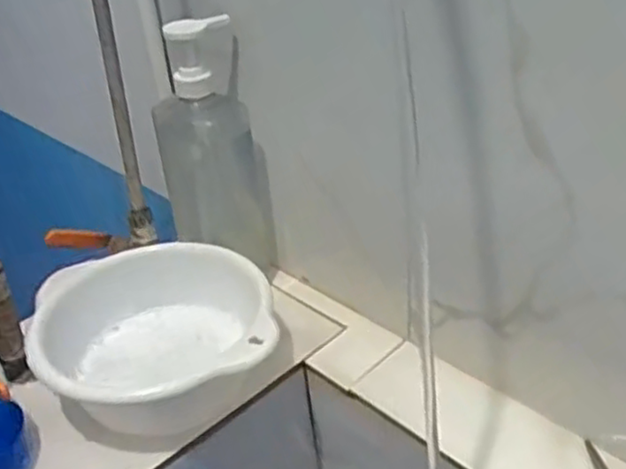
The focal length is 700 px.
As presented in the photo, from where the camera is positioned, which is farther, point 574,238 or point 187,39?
point 187,39

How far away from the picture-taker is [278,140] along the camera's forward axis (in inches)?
29.52

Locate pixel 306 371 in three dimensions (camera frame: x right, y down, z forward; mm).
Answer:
(-6, 129, 666)

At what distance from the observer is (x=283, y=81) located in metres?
0.707

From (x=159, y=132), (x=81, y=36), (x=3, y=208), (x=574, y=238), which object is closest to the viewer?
(x=574, y=238)

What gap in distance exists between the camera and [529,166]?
49.1 cm

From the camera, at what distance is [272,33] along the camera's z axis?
27.03 inches

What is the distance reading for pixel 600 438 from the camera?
55.4 centimetres

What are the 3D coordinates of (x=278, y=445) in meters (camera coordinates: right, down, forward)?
(-0.033, 0.198, 0.661)

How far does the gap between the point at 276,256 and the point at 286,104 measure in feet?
0.563

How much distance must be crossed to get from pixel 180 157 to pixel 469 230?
0.944 feet

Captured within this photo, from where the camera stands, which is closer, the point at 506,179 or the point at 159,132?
the point at 506,179

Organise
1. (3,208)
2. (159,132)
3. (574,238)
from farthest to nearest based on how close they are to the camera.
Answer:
(3,208), (159,132), (574,238)

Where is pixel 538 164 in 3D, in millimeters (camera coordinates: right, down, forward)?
(155, -48, 482)

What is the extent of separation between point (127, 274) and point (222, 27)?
25.3 cm

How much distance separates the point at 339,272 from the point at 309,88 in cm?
19.4

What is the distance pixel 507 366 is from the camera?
586 millimetres

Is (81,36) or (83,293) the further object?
(81,36)

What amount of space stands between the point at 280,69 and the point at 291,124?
0.199ft

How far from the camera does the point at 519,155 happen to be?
0.496 metres

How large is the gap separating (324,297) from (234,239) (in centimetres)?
13.0

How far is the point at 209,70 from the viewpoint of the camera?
0.658 metres

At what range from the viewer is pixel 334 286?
2.462 feet
